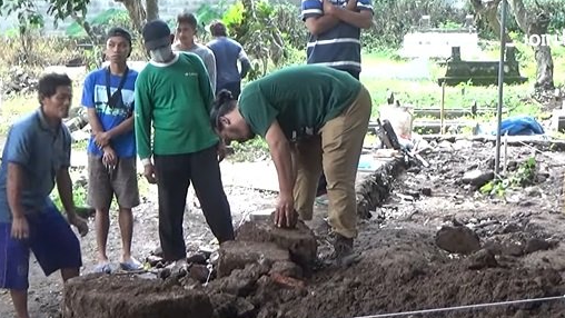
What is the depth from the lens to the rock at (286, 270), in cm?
406.6
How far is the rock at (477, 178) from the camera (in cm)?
775.0
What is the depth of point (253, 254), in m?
4.31
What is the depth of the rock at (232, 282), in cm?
404.3
